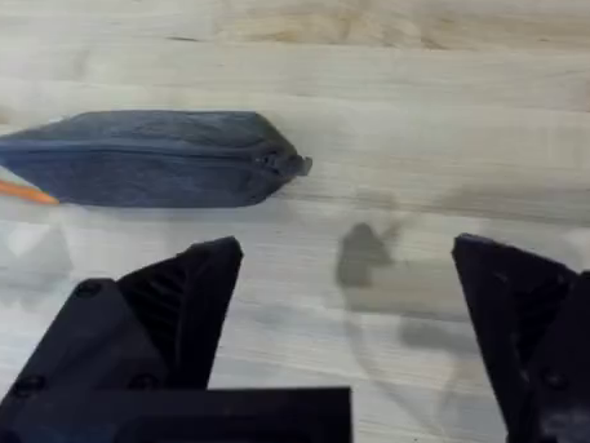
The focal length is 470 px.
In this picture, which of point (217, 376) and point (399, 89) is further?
point (217, 376)

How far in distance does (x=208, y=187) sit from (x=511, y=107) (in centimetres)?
25.2

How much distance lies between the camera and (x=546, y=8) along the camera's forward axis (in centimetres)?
35.9

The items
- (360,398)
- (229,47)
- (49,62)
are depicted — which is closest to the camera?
(360,398)

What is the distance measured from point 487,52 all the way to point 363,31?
105mm

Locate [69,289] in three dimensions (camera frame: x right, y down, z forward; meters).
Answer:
(-0.212, 0.065, 0.471)

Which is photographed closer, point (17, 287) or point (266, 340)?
point (266, 340)

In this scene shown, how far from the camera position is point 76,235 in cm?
46.9

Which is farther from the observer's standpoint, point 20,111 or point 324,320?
point 20,111

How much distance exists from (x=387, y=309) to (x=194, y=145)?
0.203m

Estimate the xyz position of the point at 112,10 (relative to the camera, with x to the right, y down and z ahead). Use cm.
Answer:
(-16.9, -19.7, 45.9)

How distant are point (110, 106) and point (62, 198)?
95 millimetres

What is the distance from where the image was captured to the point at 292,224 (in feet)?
1.361

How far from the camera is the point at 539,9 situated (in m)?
0.361

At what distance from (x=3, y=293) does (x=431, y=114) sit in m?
0.439

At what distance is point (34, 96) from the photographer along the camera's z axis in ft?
1.578

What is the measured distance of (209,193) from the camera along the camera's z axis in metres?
0.385

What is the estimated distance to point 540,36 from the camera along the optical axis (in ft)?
1.182

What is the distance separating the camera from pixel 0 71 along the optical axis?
0.491m

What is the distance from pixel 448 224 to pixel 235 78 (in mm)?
227

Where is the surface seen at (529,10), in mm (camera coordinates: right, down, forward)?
(190, -171, 362)

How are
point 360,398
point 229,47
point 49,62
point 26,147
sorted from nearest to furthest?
point 26,147
point 360,398
point 229,47
point 49,62

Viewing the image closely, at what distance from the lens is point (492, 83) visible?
0.370 m
